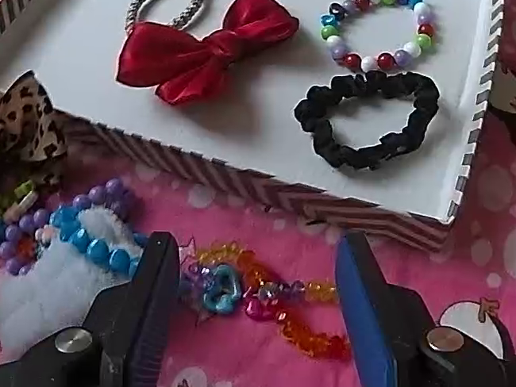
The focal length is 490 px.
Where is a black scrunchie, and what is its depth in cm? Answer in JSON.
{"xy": [368, 120], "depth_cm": 25.0}
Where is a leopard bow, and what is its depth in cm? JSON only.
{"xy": [23, 128], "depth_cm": 25.0}
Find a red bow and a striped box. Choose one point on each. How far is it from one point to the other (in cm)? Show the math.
Red bow: pixel (209, 56), depth ≈ 27.1 cm
Striped box: pixel (237, 185), depth ≈ 22.6 cm
Offset in the image plane ≈ 6.8 cm
Depth offset = 27.1 - 22.6 = 4.5 cm
Straight-line distance = sqrt(offset in the image plane^2 + depth offset^2) = sqrt(6.8^2 + 4.5^2) = 8.2 cm
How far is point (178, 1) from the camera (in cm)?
33.8
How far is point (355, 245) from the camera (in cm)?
11.1
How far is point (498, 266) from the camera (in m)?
0.195
